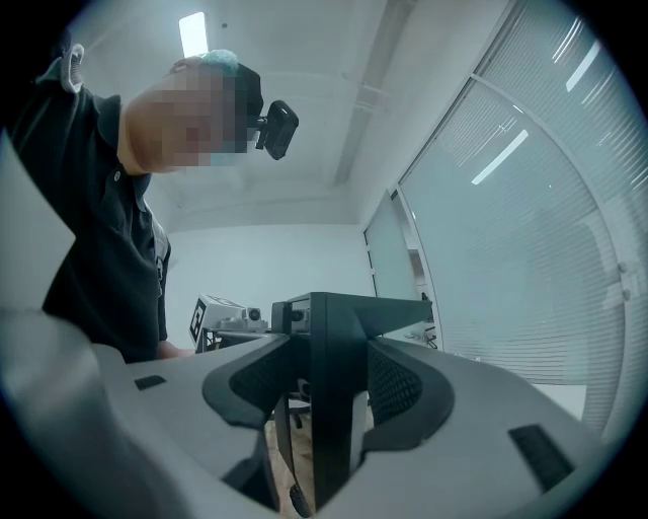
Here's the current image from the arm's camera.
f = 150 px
Work out whether pixel 321,257 or pixel 346,186 is the more distant one.
pixel 346,186
Which of pixel 444,146 and pixel 194,247 is at the front, depth-wise?
Going with pixel 444,146.
Estimate depth: pixel 288,239. [feet]
Depth: 6.8 feet.
Which has the lower depth value, pixel 460,254 or pixel 320,253?
Should be pixel 460,254.
What is the Euclidean distance between pixel 288,239 and pixel 460,254, in feet?
Around 6.2 feet.
